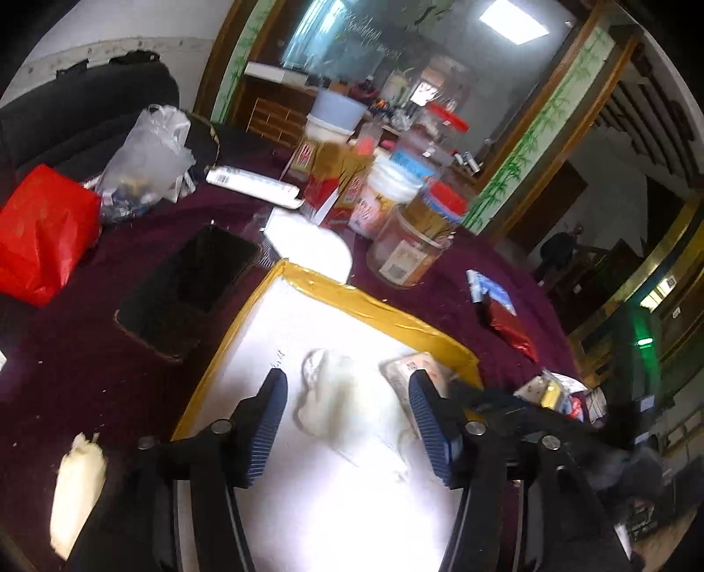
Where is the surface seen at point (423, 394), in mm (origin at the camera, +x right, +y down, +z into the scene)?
(29, 35, 98)

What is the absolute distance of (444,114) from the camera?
33.5 centimetres

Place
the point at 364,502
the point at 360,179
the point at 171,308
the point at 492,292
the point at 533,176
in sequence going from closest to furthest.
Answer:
the point at 364,502
the point at 171,308
the point at 360,179
the point at 492,292
the point at 533,176

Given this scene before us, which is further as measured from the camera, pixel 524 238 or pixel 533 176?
pixel 524 238

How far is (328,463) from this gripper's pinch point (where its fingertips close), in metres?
0.09

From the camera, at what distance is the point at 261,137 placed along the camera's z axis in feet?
3.46

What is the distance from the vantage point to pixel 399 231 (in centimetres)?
31.1

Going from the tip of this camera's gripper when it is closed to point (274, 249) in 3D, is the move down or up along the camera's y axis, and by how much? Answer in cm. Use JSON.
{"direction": "up", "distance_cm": 9.5}

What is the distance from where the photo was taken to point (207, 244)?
0.24 metres

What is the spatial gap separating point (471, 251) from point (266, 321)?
0.54 m

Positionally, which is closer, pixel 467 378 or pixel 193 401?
pixel 193 401

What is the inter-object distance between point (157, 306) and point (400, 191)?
1.056 ft

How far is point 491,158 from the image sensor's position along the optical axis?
1001mm

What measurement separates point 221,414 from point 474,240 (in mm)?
696

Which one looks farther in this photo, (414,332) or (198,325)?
(414,332)

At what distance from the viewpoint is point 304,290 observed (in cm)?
25.0

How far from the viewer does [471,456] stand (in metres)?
0.07

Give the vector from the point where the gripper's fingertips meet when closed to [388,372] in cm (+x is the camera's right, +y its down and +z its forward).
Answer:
(3.7, 2.8, 10.5)

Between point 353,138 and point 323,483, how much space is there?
1.275ft

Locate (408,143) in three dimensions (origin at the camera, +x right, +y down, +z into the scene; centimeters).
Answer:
(9.9, -26.2, 37.8)

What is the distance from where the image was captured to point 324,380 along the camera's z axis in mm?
209

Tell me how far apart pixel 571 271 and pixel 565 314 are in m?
0.64

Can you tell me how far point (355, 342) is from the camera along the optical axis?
0.24 meters

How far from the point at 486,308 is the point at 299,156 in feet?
1.25

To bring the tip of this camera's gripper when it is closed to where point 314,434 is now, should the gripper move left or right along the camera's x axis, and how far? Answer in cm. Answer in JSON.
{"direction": "left", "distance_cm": 2.4}

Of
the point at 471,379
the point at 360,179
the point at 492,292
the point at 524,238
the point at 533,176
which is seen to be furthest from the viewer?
the point at 524,238

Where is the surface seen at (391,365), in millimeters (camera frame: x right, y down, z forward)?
(40, 56, 240)
